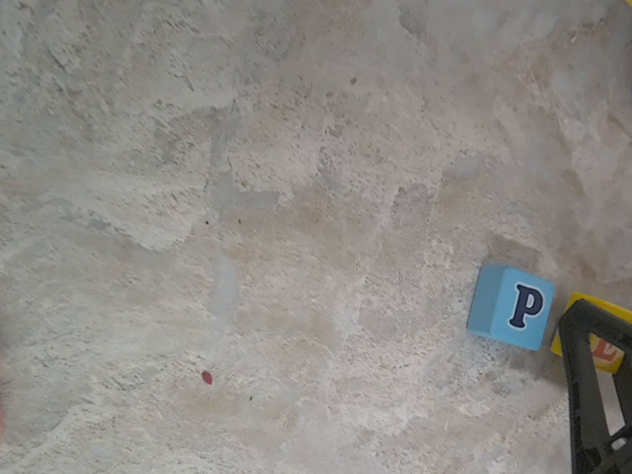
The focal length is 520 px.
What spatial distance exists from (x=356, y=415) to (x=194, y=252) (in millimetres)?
85

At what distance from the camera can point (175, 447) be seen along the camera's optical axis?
0.596 ft

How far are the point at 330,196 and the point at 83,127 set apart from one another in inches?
3.20

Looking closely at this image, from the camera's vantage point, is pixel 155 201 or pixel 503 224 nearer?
pixel 155 201

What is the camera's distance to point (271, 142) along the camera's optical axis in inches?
7.73

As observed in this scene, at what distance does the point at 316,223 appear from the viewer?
20.0cm

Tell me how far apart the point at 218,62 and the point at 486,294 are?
5.05 inches

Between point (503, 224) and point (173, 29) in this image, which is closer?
point (173, 29)

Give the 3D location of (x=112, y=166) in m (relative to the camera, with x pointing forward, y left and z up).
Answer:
(0.181, 0.063, 0.018)

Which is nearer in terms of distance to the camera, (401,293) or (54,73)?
(54,73)

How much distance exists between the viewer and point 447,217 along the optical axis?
21.7cm

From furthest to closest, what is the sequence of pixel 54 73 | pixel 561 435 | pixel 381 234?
pixel 561 435
pixel 381 234
pixel 54 73

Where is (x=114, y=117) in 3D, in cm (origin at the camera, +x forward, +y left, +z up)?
(18.2, 6.1, 3.3)

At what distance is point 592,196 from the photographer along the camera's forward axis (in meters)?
0.241

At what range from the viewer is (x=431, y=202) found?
215mm

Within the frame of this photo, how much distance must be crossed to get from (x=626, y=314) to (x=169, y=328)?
0.197 meters

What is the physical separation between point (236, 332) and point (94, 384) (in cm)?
4.8

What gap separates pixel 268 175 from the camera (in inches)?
7.70

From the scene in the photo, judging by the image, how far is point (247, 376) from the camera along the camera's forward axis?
0.190 meters

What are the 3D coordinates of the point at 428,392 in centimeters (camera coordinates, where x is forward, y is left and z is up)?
(21.2, -4.8, -6.3)

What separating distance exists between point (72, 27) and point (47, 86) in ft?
0.059

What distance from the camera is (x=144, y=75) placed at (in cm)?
18.5

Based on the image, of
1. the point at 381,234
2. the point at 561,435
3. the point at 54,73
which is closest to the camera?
the point at 54,73
